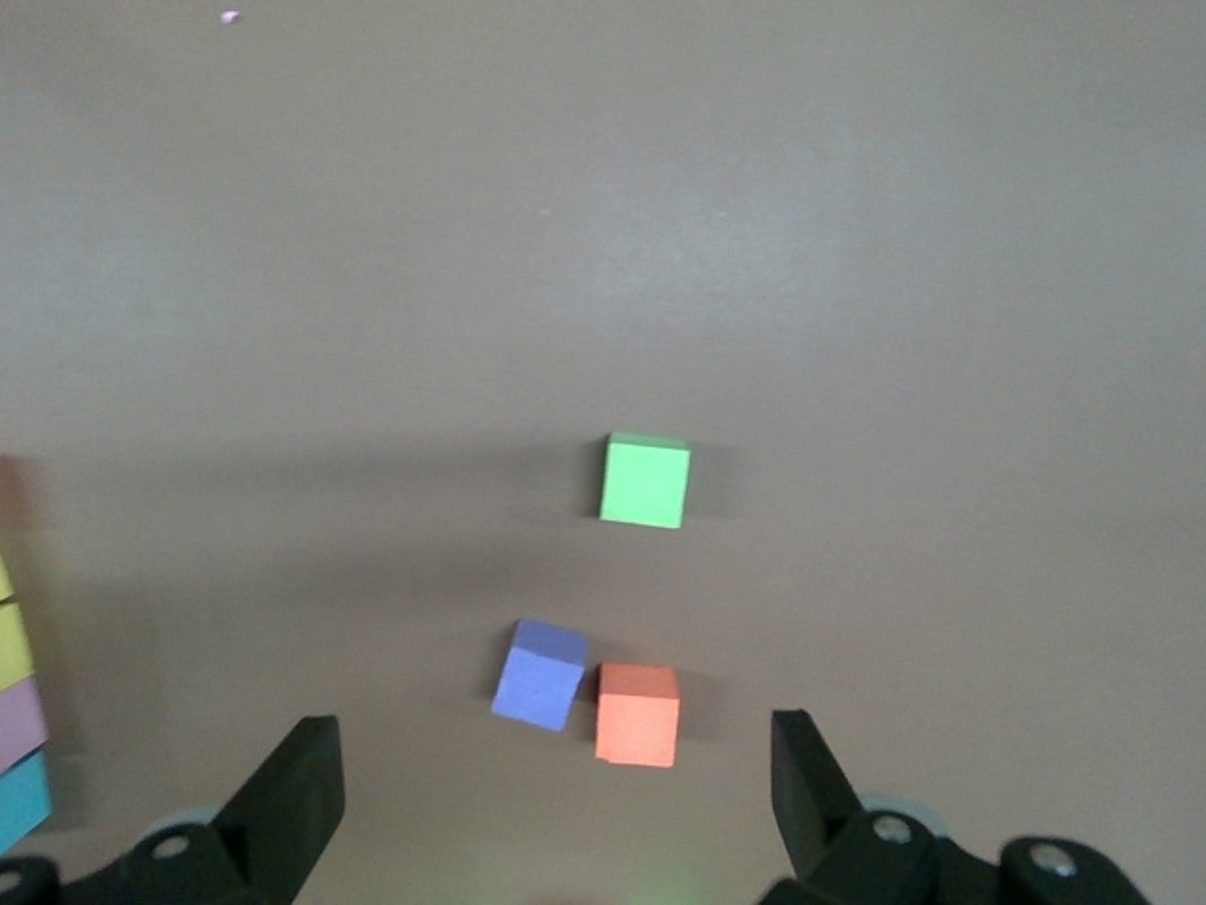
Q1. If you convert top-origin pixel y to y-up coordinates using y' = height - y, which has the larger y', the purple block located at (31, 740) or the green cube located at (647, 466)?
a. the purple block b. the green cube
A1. b

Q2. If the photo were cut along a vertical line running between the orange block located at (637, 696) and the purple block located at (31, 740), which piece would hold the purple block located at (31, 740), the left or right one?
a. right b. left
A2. b

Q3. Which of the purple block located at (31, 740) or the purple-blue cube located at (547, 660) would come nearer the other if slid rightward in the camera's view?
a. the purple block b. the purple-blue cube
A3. a

